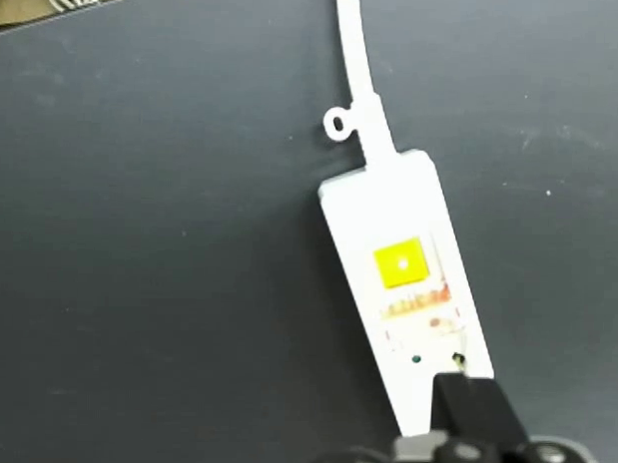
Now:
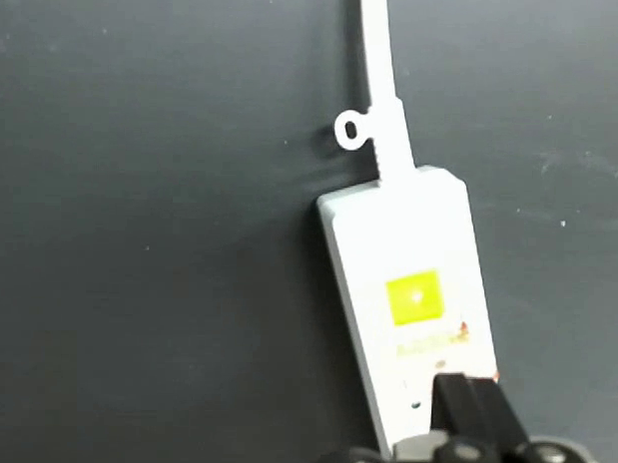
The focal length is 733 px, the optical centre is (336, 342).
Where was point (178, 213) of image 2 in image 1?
[205, 203]
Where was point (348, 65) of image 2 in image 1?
[336, 68]
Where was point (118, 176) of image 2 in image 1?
[155, 175]
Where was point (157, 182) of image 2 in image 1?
[186, 178]
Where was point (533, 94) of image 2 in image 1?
[508, 78]
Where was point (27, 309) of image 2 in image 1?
[92, 288]
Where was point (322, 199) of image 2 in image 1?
[322, 184]
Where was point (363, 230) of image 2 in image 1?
[353, 209]
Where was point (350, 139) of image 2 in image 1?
[339, 131]
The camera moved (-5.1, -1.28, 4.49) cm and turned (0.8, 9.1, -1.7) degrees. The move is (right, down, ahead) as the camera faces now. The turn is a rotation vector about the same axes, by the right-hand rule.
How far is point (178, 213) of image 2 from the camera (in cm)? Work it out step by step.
Same point in image 1: (205, 203)
Lens distortion: small
With the camera's turn undone = (205, 203) rotated by (-0.8, -9.1, 1.7) degrees = (85, 202)
Shift in x = 85 - 178 = -93 px
Pixels from centre = 85 - 336 = -251 px
Depth = (focal length * move right - pixels from centre * move ahead) / shift = (733 * (-5.1) - (-251) * 4.49) / (-93) = (-3738.3 - (-1126.99)) / (-93) = -2611.31 / (-93) = 28.1 cm
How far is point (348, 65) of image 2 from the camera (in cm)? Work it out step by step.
Same point in image 1: (336, 68)
Lens distortion: small
With the camera's turn undone = (336, 68) rotated by (-0.8, -9.1, 1.7) degrees = (227, 75)
Shift in x = 227 - 348 = -121 px
Pixels from centre = 227 - 336 = -109 px
Depth = (focal length * move right - pixels from centre * move ahead) / shift = (733 * (-5.1) - (-109) * 4.49) / (-121) = (-3738.3 - (-489.41)) / (-121) = -3248.89 / (-121) = 26.9 cm
